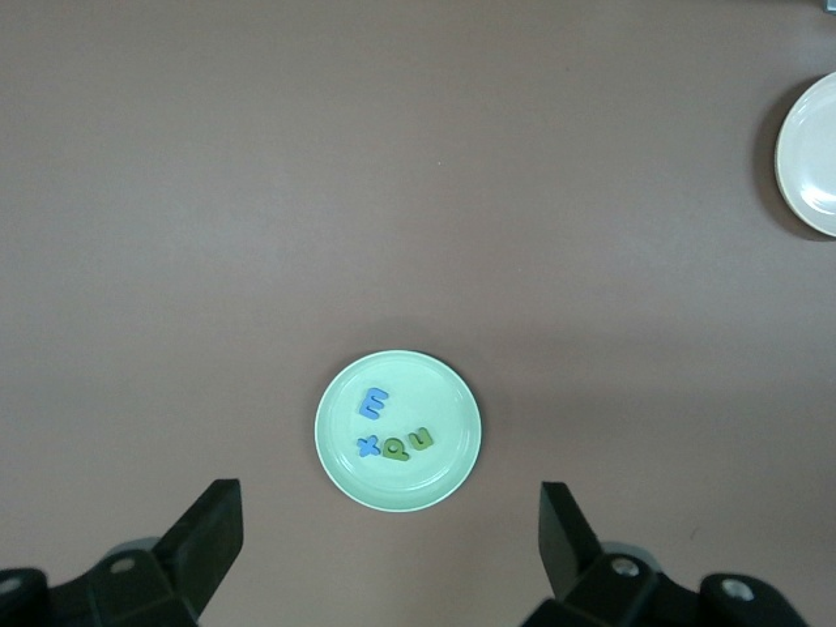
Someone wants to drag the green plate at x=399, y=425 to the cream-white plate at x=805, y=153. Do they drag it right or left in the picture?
right
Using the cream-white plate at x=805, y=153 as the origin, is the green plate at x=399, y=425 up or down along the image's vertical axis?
down
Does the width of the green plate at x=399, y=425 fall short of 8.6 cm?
No
